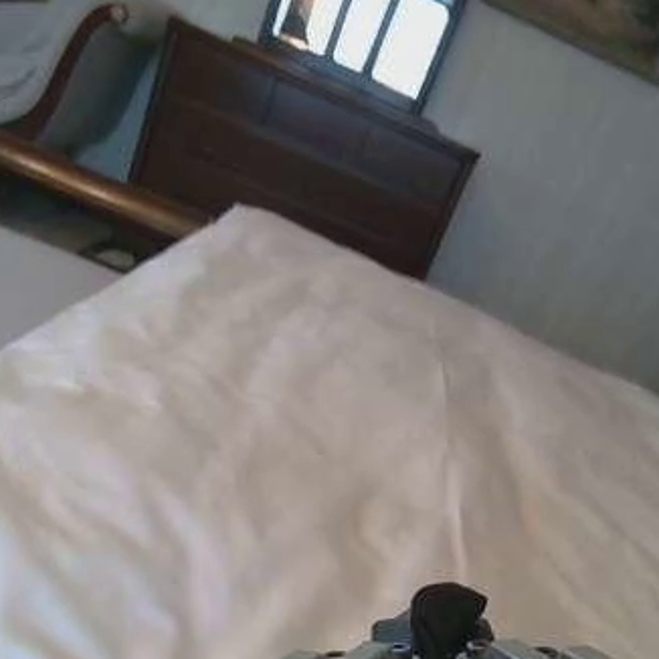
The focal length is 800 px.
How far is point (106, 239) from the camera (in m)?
2.987
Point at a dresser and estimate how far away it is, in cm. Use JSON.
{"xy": [245, 126], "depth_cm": 280.5}
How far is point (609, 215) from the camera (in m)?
3.384
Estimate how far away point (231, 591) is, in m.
0.486
